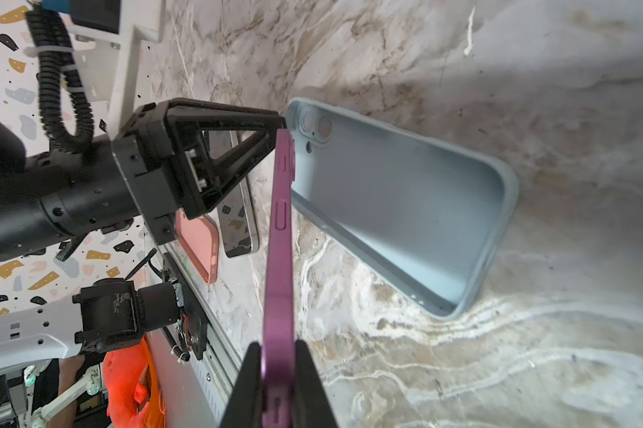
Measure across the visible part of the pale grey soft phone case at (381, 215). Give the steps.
Actual size ≈ 7.5 cm
Opposite edges: (366, 262), (408, 132)
Apparent size = √((408 − 366)² + (262 − 132)²) = 137 px
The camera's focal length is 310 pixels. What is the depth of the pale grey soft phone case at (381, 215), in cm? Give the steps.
Depth = focal length × actual size / apparent size = 310 × 7.5 / 137 = 17.0 cm
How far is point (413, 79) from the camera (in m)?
0.16
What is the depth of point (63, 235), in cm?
19.6
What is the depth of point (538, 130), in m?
0.12
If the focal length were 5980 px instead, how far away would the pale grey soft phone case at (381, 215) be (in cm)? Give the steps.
Depth = focal length × actual size / apparent size = 5980 × 7.5 / 137 = 327.4 cm
